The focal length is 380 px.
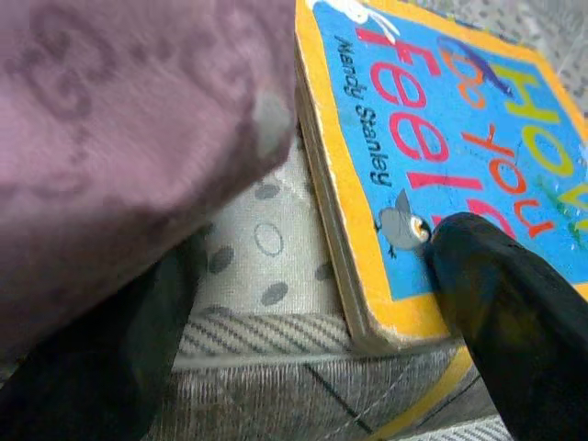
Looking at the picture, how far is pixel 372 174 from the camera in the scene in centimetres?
11.0

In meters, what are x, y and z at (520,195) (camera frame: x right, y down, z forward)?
(0.081, -0.009, 0.136)

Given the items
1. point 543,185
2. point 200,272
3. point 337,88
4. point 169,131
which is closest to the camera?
point 169,131

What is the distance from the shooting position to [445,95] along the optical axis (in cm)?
14.7

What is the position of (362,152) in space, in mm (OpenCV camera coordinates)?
(20, -20, 112)

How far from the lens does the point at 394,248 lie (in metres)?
0.10

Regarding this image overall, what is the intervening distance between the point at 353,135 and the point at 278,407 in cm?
7.8

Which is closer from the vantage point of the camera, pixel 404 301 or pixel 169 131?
pixel 169 131

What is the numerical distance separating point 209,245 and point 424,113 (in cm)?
9.1

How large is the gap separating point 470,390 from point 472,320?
0.05 m

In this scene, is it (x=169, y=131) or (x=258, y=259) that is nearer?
(x=169, y=131)

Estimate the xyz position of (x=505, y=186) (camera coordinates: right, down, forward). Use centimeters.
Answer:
(7.5, -1.2, 13.5)

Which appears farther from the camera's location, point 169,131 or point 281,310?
point 281,310

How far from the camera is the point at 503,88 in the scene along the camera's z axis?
6.71 inches

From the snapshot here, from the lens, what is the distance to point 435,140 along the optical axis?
130 millimetres

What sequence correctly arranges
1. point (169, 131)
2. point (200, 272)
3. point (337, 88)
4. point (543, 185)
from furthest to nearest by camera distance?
point (543, 185) → point (337, 88) → point (200, 272) → point (169, 131)

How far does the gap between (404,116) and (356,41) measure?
35 millimetres

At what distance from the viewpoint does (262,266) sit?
9.7 cm

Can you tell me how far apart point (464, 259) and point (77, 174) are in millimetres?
73

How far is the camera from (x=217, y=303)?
0.293 ft

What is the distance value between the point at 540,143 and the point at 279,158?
5.84 inches

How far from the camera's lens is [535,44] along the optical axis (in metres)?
0.22

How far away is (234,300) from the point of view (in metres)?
0.09
